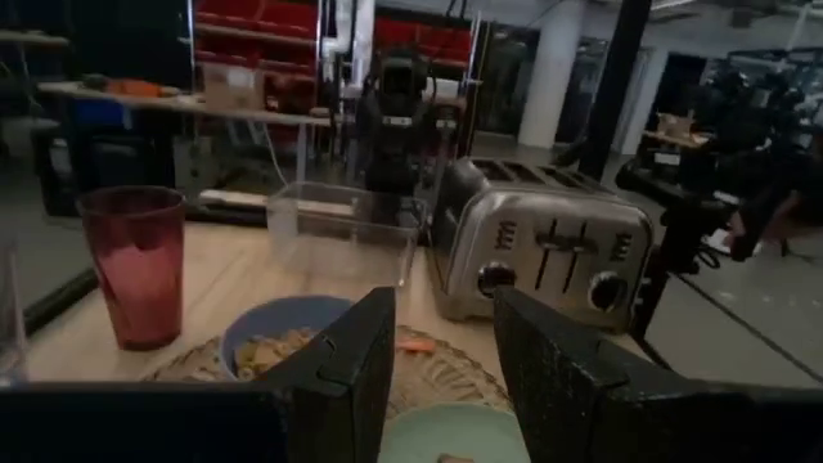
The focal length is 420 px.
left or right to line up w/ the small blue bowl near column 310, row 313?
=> Left
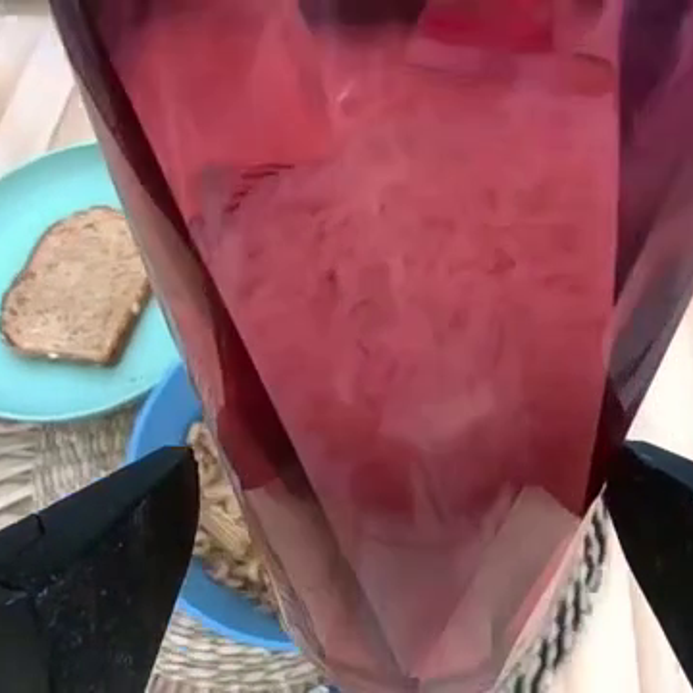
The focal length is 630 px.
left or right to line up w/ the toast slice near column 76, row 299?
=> Left
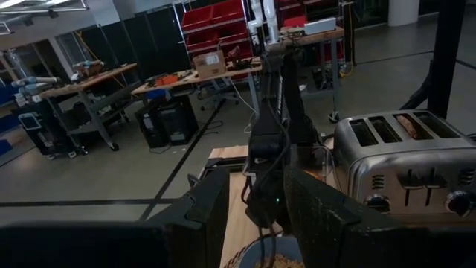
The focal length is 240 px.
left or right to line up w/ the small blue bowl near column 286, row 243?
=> Right
